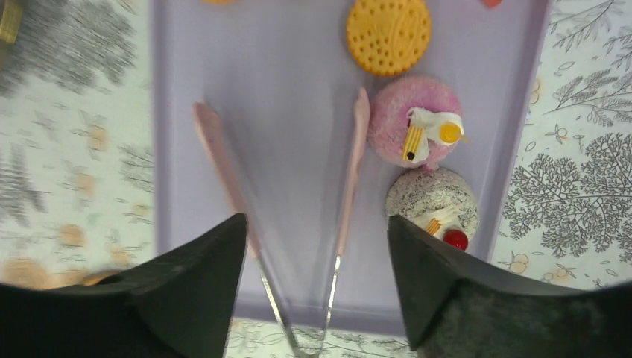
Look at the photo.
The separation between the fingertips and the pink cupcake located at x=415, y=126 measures 0.076 m.
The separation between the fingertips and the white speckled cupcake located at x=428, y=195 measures 0.071 m.
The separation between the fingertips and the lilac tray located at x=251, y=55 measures 0.113 m.
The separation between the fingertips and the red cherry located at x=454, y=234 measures 0.081 m.
